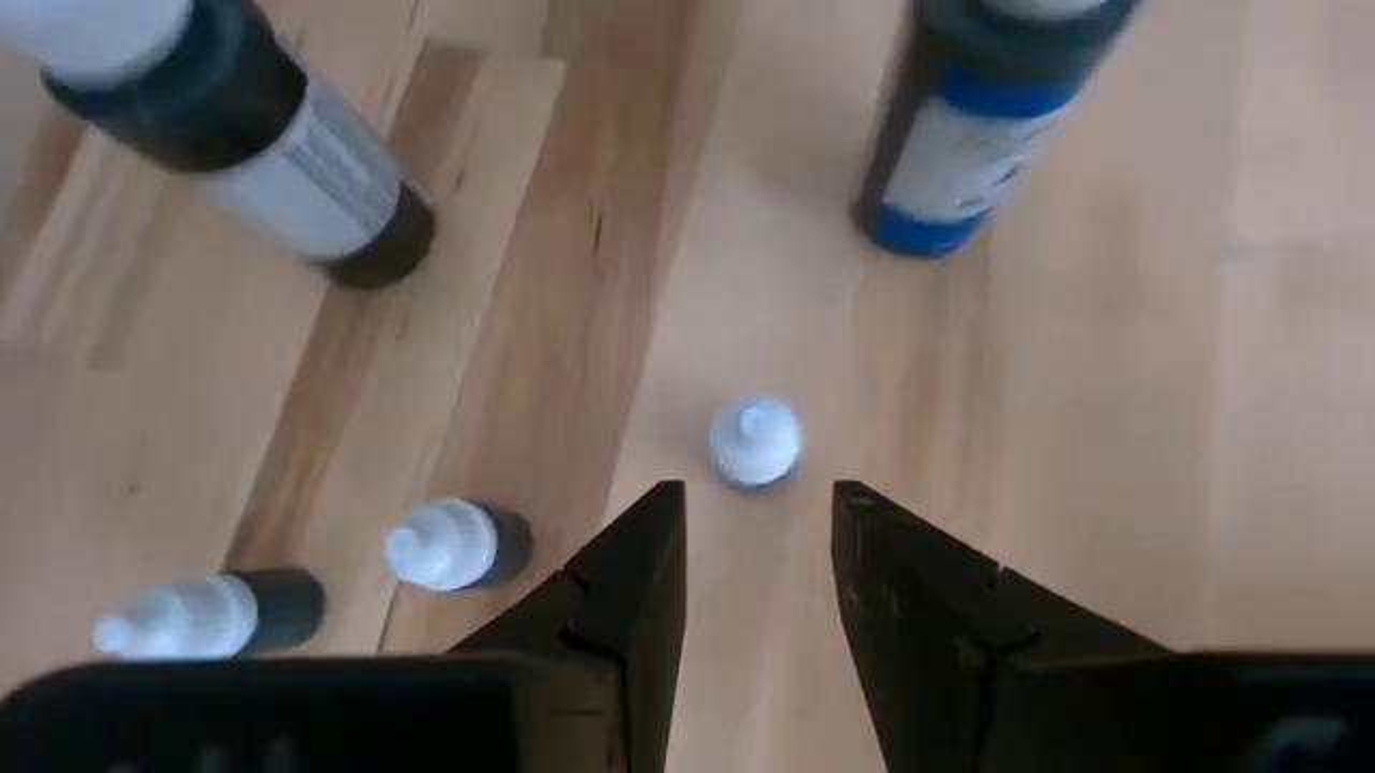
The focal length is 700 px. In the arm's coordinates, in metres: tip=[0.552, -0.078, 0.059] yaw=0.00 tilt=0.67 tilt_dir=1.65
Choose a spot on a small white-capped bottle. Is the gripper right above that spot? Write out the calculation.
Small white-capped bottle: at (755, 439)
Spot straight below the gripper: (758, 539)
Error right in the picture ≈ -0.001 m
Error up in the picture ≈ 0.014 m
Picture right, in the arm's axes = (cos(yaw), sin(yaw)) = (cos(0.00), sin(0.00)) = (1.000, 0.000)
Picture up, in the arm's axes = (-sin(yaw), cos(yaw)) = (0.000, 1.000)
Move = error right * picture right + error up * picture up = -0.001 * (1.000, 0.000) + 0.014 * (0.000, 1.000) = (-0.001, 0.014) m
New position = tip + move = (0.552, -0.078) + (-0.001, 0.014) = (0.551, -0.064) m
Length of the move = sqrt((-0.001)^2 + 0.014^2) = 0.014 m
Lined up (within 0.02 m)? 0.014 < 0.02, so yes
